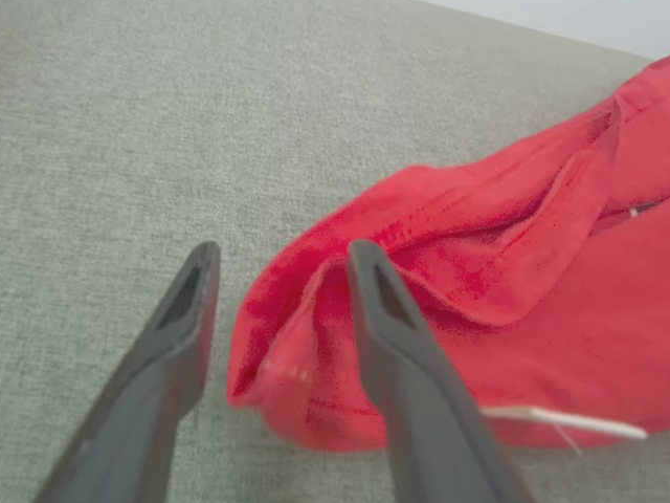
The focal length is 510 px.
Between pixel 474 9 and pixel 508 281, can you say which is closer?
pixel 508 281

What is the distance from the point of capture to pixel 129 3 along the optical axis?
243 mm

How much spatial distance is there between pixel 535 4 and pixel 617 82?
27.4 centimetres

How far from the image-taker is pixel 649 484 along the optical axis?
0.162 meters

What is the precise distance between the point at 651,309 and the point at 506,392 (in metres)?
0.079

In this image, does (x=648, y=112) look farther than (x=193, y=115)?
Yes

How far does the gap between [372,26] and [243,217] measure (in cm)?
18.9

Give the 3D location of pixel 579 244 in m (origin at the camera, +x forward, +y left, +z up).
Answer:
(0.185, -0.085, 0.002)

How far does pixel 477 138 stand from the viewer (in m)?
0.244

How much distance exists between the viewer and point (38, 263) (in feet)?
0.459

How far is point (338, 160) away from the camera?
20.4 centimetres

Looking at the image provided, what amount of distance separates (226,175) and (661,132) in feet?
0.721

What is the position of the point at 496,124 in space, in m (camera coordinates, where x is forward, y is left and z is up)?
(0.258, -0.080, 0.063)

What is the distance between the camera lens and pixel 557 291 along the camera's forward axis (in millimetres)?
187

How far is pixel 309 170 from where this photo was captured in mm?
196

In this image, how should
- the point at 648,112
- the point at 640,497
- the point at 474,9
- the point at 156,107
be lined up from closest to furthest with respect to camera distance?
the point at 640,497
the point at 156,107
the point at 648,112
the point at 474,9

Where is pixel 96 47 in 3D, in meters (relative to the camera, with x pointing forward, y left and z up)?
(0.209, 0.104, 0.090)

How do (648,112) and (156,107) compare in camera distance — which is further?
(648,112)

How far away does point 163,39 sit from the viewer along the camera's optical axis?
0.748 feet

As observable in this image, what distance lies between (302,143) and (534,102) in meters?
0.156

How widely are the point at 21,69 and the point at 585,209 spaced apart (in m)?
0.225

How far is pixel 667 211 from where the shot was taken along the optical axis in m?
0.229

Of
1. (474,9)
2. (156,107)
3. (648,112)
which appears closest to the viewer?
(156,107)
